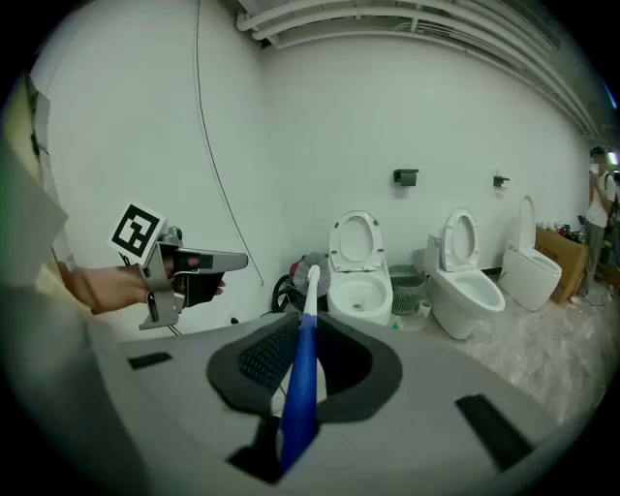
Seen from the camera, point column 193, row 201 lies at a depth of 55 centimetres.
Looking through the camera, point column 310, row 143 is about 111 centimetres away.
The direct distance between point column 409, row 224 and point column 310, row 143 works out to 112 centimetres.
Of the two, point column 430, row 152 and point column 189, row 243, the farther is point column 430, row 152.
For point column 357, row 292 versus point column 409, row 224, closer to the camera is point column 357, row 292.
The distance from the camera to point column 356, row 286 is 99 centimetres.
